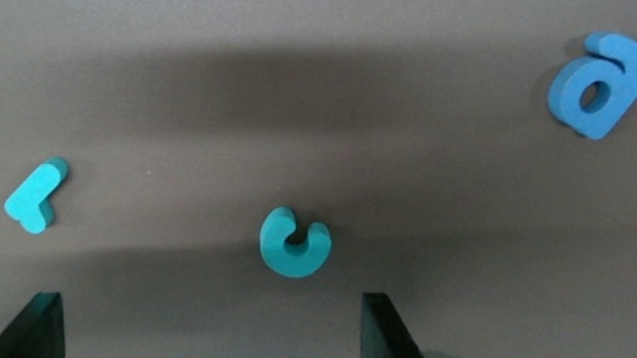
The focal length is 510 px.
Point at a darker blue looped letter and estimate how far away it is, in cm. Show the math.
Position in the image: (597, 83)
Edges: (565, 124), (634, 41)
Span in the image = sqrt((634 - 565)^2 + (124 - 41)^2) = 108 px
Physical span ≈ 3.4 cm
Distance = focal length * physical span / span in the image = 510 * 3.4 / 108 = 16.1 cm
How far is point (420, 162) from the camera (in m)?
0.180
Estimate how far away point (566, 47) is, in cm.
17.0
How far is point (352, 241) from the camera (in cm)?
18.8
